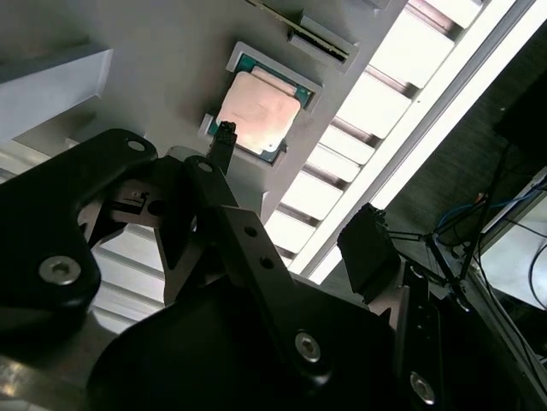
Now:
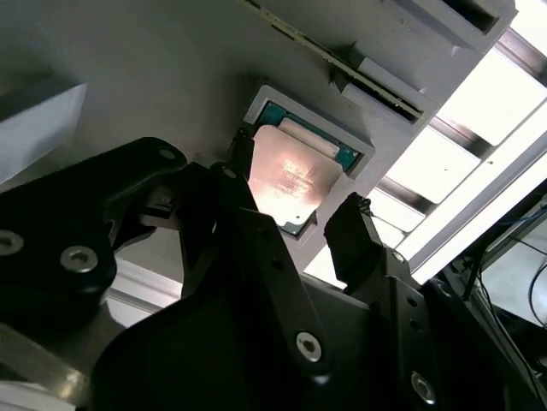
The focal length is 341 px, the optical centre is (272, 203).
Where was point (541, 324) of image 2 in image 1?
[543, 308]
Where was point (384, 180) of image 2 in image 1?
[337, 120]
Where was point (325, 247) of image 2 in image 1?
[297, 179]
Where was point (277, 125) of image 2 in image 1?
[250, 71]
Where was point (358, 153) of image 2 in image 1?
[311, 92]
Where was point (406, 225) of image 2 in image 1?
[361, 159]
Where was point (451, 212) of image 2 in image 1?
[395, 145]
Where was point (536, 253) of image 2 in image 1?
[533, 235]
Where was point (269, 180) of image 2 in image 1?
[246, 115]
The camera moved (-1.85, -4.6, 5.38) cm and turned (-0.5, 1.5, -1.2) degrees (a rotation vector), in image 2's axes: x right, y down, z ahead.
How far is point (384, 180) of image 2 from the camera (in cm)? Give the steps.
Match in image 1: (337, 120)
Lens distortion: small
Without the rotation = (337, 120) rotated by (0.5, -1.5, 1.2) degrees = (330, 119)
Shift in y = 119 - 180 = -61 px
Pixels from centre = 119 - 203 = -84 px
Depth = (focal length * move down - pixels from centre * move ahead) / shift = (341 * (-4.6) - (-84) * 5.38) / (-61) = (-1568.6 - (-451.92)) / (-61) = -1116.68 / (-61) = 18.3 cm
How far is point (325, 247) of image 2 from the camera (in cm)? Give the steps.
Match in image 1: (297, 179)
Lens distortion: small
Without the rotation = (297, 179) rotated by (0.5, -1.5, 1.2) degrees = (289, 176)
Shift in y = 176 - 247 = -71 px
Pixels from centre = 176 - 203 = -27 px
Depth = (focal length * move down - pixels from centre * move ahead) / shift = (341 * (-4.6) - (-27) * 5.38) / (-71) = (-1568.6 - (-145.26)) / (-71) = -1423.34 / (-71) = 20.0 cm
